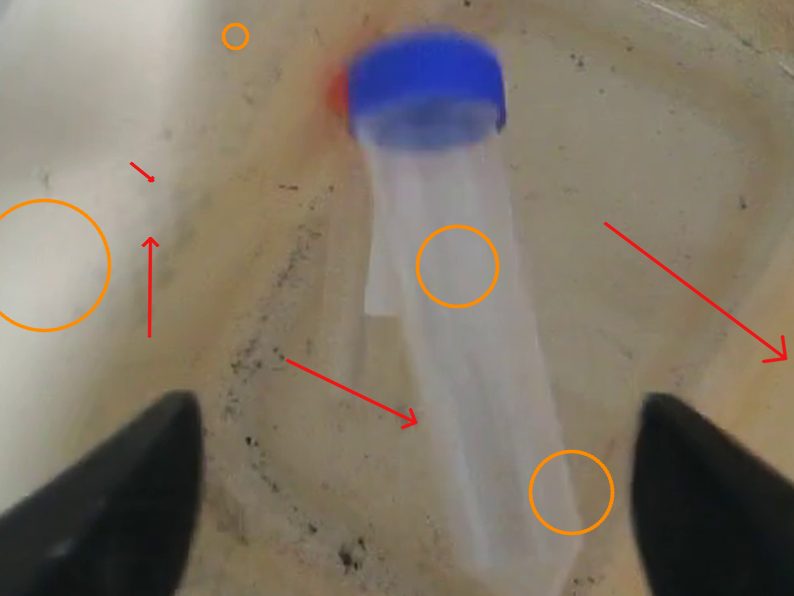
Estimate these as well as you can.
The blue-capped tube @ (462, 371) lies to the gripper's right.
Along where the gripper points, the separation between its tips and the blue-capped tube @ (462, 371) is 13.7 centimetres.
